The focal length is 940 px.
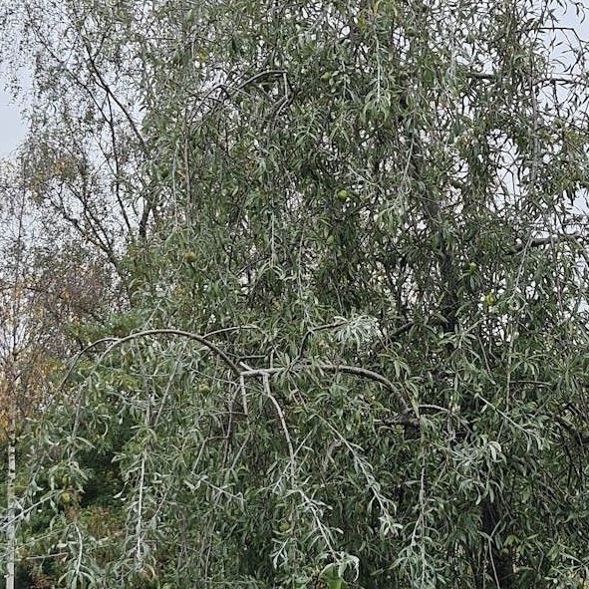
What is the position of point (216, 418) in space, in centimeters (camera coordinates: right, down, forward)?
(-19, 30, 228)

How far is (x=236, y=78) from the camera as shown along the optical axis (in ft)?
8.78

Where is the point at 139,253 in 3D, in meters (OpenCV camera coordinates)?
(-0.60, -0.16, 3.65)

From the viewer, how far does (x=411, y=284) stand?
8.95 ft

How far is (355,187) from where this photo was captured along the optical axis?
2.59 metres

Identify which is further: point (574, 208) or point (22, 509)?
point (574, 208)

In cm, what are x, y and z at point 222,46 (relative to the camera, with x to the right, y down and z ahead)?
(-20, -70, 263)

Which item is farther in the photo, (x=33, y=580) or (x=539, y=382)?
(x=33, y=580)

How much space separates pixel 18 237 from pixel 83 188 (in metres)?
0.70

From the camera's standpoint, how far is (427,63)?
2457mm

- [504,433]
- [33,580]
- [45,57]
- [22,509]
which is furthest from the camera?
[33,580]

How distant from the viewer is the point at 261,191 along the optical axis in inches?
98.8

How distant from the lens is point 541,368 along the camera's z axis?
2.47m

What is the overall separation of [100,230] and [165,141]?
5956mm

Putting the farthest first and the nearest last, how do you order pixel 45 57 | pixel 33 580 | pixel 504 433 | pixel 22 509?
pixel 33 580
pixel 45 57
pixel 504 433
pixel 22 509

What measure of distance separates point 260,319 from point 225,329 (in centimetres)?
20

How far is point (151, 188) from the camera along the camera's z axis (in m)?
2.69

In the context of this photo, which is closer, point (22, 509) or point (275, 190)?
point (22, 509)

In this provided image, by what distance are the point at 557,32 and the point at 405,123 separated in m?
0.61

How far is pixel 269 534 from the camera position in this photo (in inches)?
94.5

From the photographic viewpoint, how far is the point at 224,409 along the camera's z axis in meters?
2.43

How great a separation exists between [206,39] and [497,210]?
3.19 feet

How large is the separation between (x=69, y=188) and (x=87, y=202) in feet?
0.65
